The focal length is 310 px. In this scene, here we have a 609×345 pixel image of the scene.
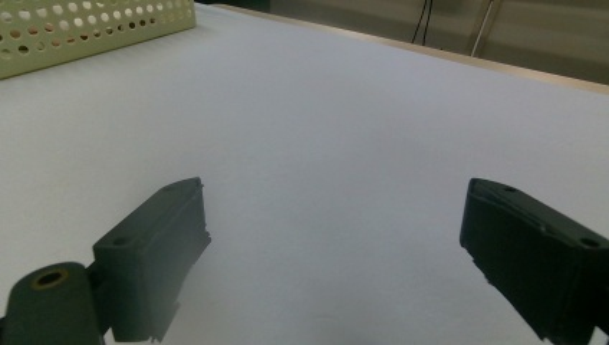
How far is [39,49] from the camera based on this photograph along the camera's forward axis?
12.86 inches

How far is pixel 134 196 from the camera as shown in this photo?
0.640 ft

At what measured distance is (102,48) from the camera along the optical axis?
0.38 meters

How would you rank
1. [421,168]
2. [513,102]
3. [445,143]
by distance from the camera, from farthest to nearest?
[513,102] → [445,143] → [421,168]

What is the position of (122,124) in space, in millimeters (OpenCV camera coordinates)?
(-150, -40, 258)

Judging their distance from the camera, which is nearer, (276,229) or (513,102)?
(276,229)

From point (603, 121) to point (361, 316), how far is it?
306mm

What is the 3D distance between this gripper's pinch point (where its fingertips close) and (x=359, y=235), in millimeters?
75

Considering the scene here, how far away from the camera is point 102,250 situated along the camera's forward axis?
0.06m

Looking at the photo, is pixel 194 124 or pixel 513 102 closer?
pixel 194 124

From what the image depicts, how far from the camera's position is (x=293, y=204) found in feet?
0.64

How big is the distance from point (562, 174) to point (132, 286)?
0.898 ft

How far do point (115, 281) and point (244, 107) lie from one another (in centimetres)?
23.8

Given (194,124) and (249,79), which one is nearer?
(194,124)

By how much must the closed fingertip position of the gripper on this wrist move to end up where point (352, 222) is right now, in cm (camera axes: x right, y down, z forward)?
(2.0, 2.3, 7.2)

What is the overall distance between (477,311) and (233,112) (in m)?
0.23

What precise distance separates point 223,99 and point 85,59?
20.1 centimetres

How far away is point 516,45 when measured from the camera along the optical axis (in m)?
1.23

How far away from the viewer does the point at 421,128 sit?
26.5cm

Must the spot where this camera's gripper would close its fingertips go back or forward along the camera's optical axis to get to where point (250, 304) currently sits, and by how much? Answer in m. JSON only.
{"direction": "forward", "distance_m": 0.032}

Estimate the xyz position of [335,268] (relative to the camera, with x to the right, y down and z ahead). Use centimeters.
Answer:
(1.6, 4.9, 16.0)

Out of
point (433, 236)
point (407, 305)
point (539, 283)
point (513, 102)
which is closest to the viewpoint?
point (539, 283)

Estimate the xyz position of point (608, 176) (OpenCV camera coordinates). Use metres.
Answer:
(0.219, 0.003, 0.223)

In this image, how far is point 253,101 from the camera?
29.4 cm

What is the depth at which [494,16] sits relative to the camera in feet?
3.99

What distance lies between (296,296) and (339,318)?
22mm

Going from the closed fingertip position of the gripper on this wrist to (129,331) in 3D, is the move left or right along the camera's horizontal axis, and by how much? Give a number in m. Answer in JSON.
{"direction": "left", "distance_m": 0.045}
